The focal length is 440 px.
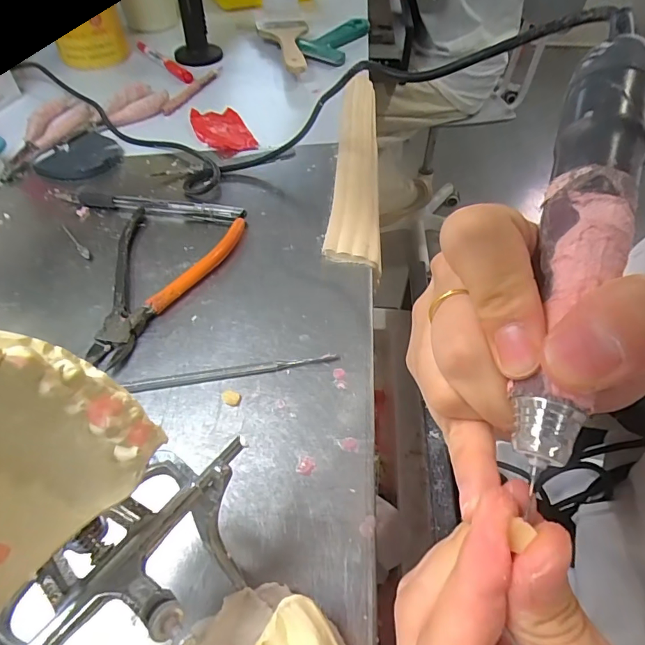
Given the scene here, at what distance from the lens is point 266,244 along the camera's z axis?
33.6cm

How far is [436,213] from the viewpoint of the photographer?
4.990 feet

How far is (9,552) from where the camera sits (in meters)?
0.100

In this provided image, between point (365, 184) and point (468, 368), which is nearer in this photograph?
point (468, 368)

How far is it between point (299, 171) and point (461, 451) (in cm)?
33.2

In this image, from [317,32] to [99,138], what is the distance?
37.2cm

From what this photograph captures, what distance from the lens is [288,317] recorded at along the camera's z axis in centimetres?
29.0

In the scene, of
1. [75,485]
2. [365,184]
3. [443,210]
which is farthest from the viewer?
[443,210]

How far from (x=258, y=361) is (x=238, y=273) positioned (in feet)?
0.260

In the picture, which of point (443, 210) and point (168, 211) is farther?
point (443, 210)

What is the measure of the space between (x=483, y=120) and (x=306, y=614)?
123.1 cm

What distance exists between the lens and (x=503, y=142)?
61.03 inches

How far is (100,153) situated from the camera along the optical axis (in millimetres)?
397

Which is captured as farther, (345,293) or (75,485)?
(345,293)

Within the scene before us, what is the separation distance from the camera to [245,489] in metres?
0.219

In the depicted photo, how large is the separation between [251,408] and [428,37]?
107.1 centimetres

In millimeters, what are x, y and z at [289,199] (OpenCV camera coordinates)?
(-28, -106, 376)

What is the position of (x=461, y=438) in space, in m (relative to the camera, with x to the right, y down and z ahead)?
(0.044, 0.037, 0.139)

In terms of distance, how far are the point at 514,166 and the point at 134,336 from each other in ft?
5.932

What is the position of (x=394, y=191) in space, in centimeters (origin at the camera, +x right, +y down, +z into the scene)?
(20.5, -37.3, 124.2)

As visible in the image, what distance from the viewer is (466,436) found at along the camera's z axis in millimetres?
138

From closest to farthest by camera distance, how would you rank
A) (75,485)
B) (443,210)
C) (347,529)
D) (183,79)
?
1. (75,485)
2. (347,529)
3. (183,79)
4. (443,210)

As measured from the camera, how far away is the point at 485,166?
5.298ft
